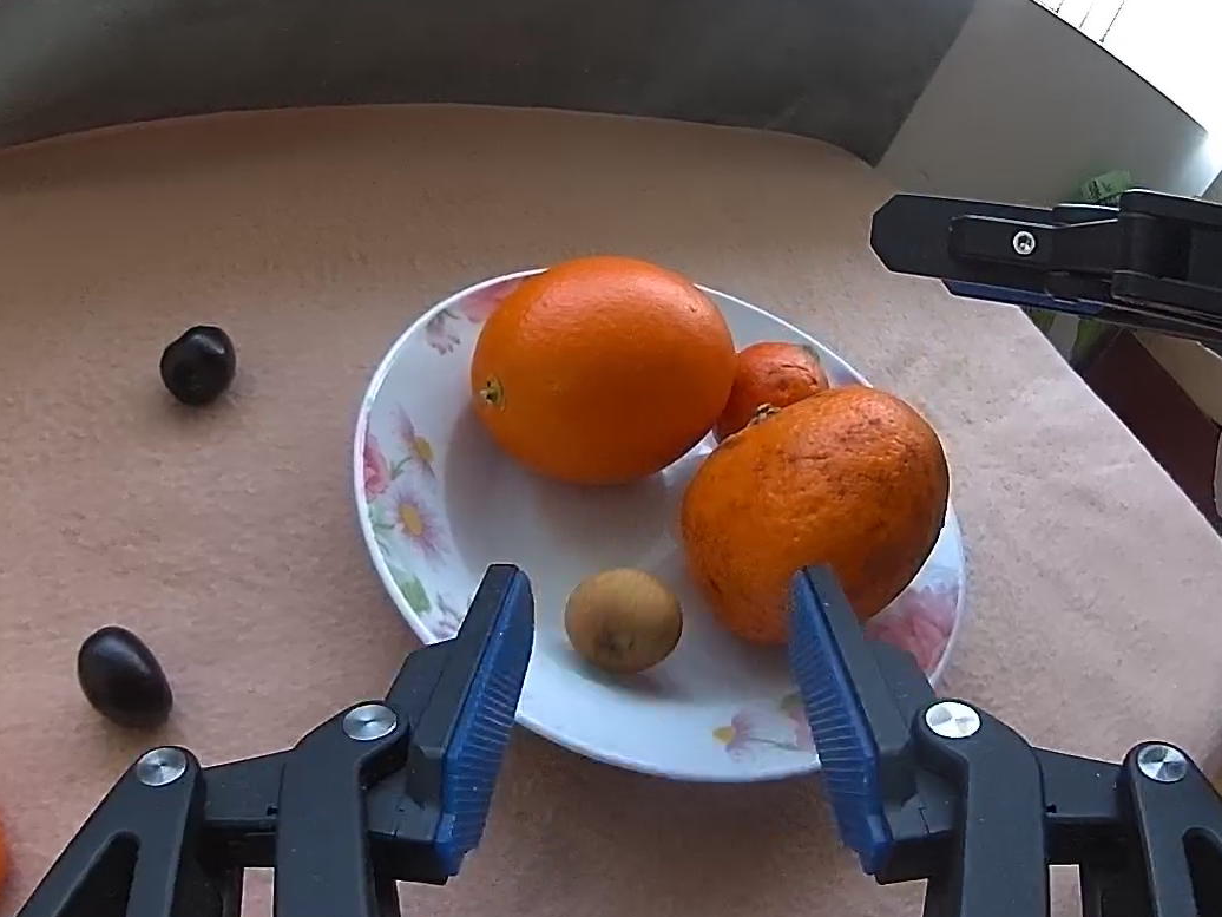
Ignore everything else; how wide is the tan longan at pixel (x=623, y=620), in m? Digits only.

0.028

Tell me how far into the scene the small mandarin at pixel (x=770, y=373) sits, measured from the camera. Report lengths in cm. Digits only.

21.9

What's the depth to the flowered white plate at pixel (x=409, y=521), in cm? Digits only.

16.7

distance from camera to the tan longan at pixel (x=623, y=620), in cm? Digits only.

15.9

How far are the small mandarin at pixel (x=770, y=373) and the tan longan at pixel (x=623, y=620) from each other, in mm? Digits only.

93

